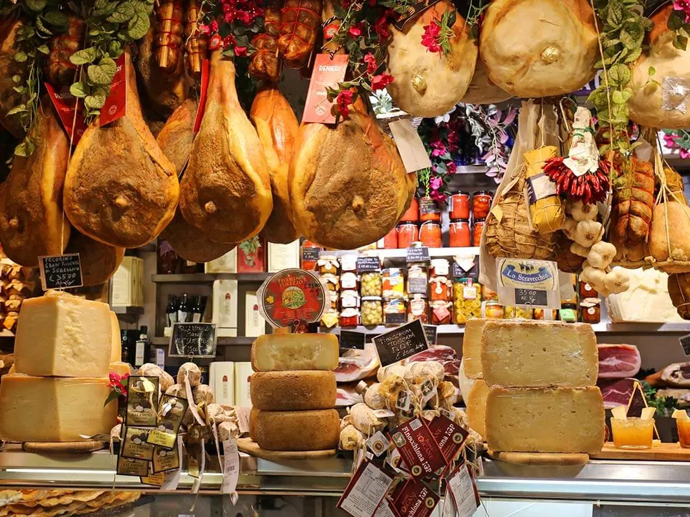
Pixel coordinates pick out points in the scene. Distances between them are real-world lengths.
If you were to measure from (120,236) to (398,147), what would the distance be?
854mm

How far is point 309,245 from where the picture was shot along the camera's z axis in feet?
16.4

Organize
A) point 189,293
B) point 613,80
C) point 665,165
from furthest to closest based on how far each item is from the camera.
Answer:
point 189,293 → point 665,165 → point 613,80

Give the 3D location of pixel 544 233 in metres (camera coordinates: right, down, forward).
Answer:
(0.55, -0.07, 2.15)

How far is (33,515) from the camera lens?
2500 millimetres

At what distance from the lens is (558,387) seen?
87.7 inches

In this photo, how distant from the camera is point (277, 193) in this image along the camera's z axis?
7.39 feet

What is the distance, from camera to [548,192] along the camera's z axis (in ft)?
6.81

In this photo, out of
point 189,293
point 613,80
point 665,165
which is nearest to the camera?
point 613,80

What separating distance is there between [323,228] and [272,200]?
18cm

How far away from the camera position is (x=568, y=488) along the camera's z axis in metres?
2.06

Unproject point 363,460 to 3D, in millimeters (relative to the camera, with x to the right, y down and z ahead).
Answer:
(51, 569, 2174)

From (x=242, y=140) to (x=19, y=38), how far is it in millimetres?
762

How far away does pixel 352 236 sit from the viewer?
7.22ft

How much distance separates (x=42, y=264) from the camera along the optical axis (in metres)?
2.26

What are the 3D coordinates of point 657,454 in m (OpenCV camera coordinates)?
(0.98, 0.62, 2.43)

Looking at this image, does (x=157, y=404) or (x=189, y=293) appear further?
(x=189, y=293)

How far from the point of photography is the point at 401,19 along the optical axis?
2179mm

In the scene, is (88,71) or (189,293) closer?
(88,71)

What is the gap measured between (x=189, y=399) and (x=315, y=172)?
77cm

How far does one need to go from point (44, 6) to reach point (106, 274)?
867 mm

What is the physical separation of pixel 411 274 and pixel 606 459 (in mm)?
2569
